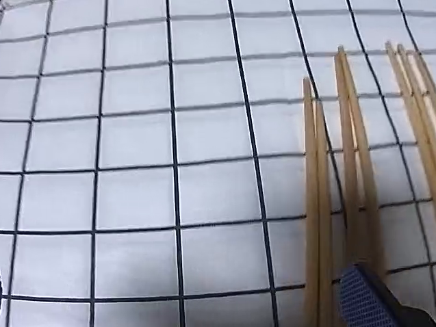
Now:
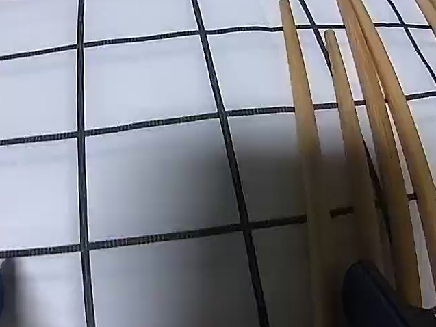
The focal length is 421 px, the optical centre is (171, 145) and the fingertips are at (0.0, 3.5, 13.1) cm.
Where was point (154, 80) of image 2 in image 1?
[215, 135]
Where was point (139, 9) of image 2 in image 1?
[207, 86]
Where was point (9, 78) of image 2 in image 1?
[126, 129]
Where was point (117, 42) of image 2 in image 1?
[191, 108]
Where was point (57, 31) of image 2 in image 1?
[154, 98]
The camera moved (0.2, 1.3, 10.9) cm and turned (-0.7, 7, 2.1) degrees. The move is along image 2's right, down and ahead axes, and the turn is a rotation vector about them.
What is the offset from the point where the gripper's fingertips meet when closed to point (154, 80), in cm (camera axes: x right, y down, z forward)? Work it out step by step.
Match in image 1: (215, 135)
Lens distortion: small
Corrected for the turn = (215, 135) rotated by (0.7, -7, -2.1) degrees = (163, 129)
Parallax in y = 129 - 80 = 49 px
Pixels from centre = 129 - 145 = -16 px
Depth = (focal length * move down - pixels from centre * move ahead) / parallax = (421 * 1.3 - (-16) * 10.9) / 49 = (547.3 - (-174.4)) / 49 = 721.7 / 49 = 14.7 cm
Right of the camera = (x - centre x) * depth / focal length = (154 - 171) * 14.7 / 421 = -0.6 cm
Down from the camera = (y - centre y) * depth / focal length = (80 - 145) * 14.7 / 421 = -2.3 cm
From the fingertips = (right, down, depth) - fingertips = (-0.6, -2.3, 14.7) - (0.0, 3.5, 13.1) = (-0.6, -5.8, 1.6) cm
Would closing now pinch that exact spot? no
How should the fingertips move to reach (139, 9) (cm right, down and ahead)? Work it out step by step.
Match in image 1: (207, 86)
Lens distortion: small
Corrected for the turn = (207, 86) rotated by (0.7, -7, -2.1) degrees = (153, 81)
Parallax in y = 81 - 9 = 72 px
Pixels from centre = 81 - 145 = -64 px
Depth = (focal length * move down - pixels from centre * move ahead) / parallax = (421 * 1.3 - (-64) * 10.9) / 72 = (547.3 - (-697.6)) / 72 = 1244.9 / 72 = 17.3 cm
Right of the camera: about -1.3 cm
Down from the camera: about -5.8 cm
From the fingertips = (right, down, depth) - fingertips = (-1.3, -5.8, 17.3) - (0.0, 3.5, 13.1) = (-1.3, -9.3, 4.2) cm
Would closing now pinch that exact spot? no
